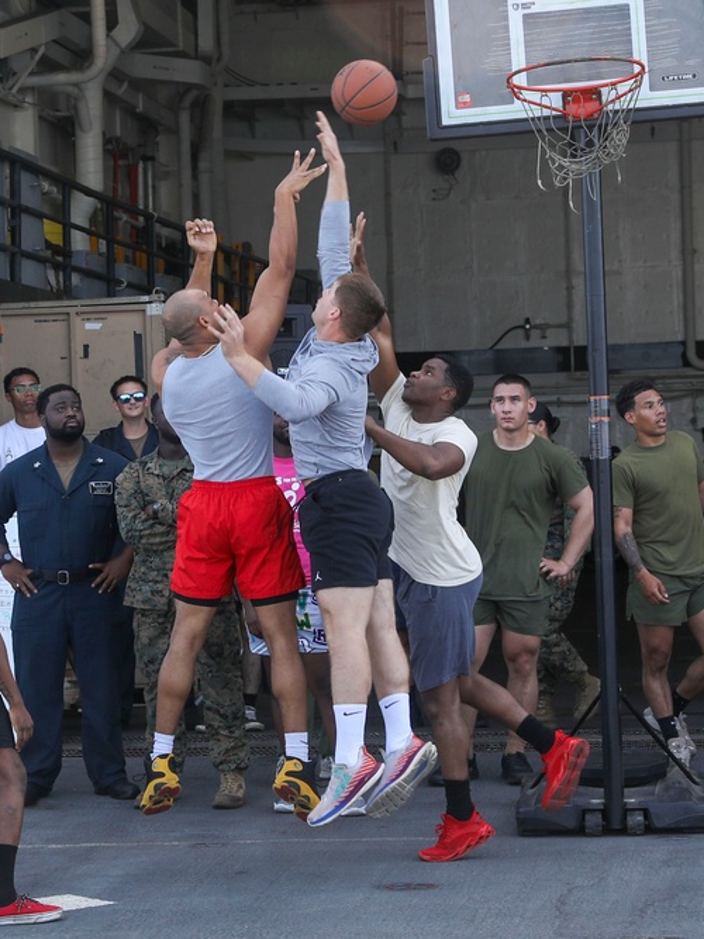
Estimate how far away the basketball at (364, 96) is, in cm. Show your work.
Edge pixels: (330, 92), (398, 92)
Real span ≈ 28.1 cm
Span in pixels = 398 − 330 = 68 px
Focal length ≈ 1530 px
Distance from the camera = focal length × real span ÷ span in pixels = 1530 × 28.1 ÷ 68 = 632.2 cm
